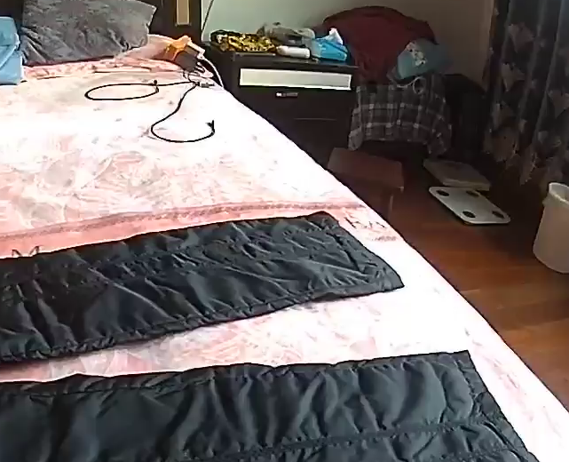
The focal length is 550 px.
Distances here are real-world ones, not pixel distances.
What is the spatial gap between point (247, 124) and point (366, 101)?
3.595 ft

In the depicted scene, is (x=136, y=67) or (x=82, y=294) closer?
(x=82, y=294)

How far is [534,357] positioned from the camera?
4.871 ft

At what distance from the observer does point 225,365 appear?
1.763 ft

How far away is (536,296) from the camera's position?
1782mm

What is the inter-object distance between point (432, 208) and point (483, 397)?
5.660ft

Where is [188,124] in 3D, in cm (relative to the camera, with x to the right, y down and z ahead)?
(-20.3, -23.9, 119.4)

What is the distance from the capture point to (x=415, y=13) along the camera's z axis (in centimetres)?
246.8

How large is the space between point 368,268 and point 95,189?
0.451 meters

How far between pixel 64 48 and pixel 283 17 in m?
1.000

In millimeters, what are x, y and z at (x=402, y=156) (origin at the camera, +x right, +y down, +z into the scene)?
(554, -352, 2481)

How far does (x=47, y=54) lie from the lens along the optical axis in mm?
1551

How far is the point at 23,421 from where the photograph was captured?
0.413 metres

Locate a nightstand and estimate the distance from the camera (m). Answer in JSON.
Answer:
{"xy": [292, 78], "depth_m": 1.975}

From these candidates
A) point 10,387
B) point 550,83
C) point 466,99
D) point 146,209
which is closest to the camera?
point 10,387

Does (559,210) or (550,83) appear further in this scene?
(550,83)

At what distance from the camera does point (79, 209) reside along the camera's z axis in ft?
2.598

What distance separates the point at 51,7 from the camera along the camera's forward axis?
1.634 meters

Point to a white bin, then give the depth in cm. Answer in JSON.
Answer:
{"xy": [567, 225], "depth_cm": 188.0}
